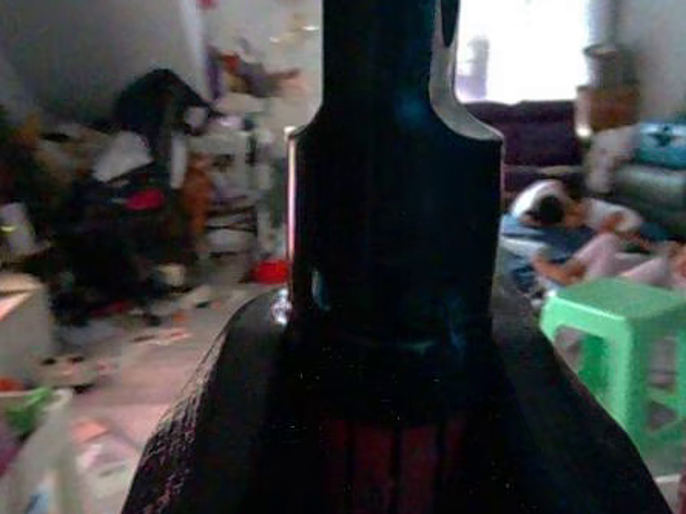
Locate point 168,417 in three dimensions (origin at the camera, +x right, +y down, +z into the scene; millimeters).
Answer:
(-20, 19, 72)

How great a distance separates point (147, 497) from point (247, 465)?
10mm

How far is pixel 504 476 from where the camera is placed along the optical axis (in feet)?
0.21

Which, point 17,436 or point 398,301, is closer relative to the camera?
point 398,301

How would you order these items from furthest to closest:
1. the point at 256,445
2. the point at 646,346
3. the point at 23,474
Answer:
the point at 646,346 > the point at 23,474 > the point at 256,445

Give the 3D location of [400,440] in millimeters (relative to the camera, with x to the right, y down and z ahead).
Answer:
(6, 20, 68)

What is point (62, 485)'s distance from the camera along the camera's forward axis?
107.8 centimetres

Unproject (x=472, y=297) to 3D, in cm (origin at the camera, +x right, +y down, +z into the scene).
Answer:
(1.4, 0.4, 6.7)

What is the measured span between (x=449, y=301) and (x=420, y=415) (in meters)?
0.01

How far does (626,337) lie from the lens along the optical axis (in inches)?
49.58

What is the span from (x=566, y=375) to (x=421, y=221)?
0.073 feet

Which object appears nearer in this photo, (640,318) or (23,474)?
(23,474)

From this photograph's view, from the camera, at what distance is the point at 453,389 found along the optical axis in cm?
6.7

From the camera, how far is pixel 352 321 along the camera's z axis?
0.07 m

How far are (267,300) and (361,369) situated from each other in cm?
1.9

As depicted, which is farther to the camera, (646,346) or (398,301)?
(646,346)

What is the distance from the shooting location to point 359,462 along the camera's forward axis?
0.227ft

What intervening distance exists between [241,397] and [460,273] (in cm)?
2.6

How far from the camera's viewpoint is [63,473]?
107.3 cm

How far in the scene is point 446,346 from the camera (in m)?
0.07

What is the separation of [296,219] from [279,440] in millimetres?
24

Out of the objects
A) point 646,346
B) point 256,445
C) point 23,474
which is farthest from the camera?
point 646,346

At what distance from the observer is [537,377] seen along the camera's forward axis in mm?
64
